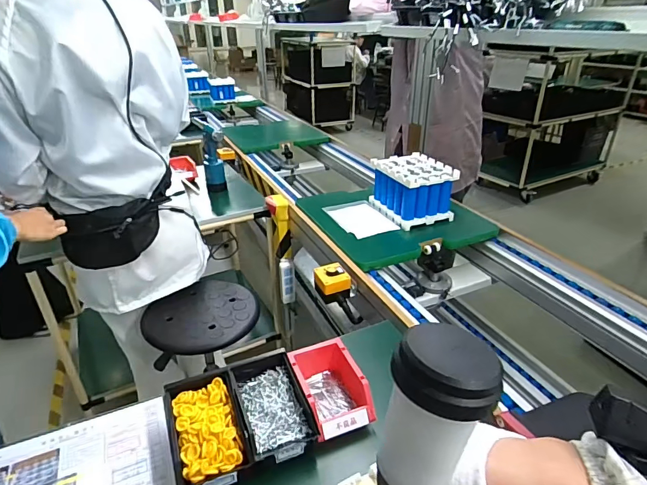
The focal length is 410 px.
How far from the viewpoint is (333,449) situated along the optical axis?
0.647 metres

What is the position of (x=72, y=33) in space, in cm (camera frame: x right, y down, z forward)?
(-49.4, -41.2, 80.9)

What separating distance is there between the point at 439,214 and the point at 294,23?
119.5 cm

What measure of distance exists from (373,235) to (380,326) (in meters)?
0.319

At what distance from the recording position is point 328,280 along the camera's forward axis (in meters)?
1.009

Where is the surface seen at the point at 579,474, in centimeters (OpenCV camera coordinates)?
(17.4, 15.8, 28.0)

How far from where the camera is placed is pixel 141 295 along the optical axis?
1.128 meters

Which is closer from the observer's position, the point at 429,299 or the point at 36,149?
the point at 36,149

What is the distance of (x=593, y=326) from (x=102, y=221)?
3.941ft

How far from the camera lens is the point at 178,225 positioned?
1131mm

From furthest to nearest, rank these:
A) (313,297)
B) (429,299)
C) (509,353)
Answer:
(313,297) > (509,353) > (429,299)

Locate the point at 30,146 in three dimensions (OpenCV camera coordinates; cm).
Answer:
(-63.1, -20.8, 88.4)

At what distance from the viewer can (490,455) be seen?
0.307 metres

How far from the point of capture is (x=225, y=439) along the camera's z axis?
61.7 centimetres

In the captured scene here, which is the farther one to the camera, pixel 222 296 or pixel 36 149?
pixel 222 296

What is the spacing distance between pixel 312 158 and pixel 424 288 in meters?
1.217

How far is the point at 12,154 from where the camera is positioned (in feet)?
2.841

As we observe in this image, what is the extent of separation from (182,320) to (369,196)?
0.708m

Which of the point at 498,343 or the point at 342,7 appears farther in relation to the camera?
the point at 342,7

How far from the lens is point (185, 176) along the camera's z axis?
1.688m

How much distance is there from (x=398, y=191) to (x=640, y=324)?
25.79 inches

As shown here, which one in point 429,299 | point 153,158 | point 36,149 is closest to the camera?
point 36,149

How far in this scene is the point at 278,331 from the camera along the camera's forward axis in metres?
1.753
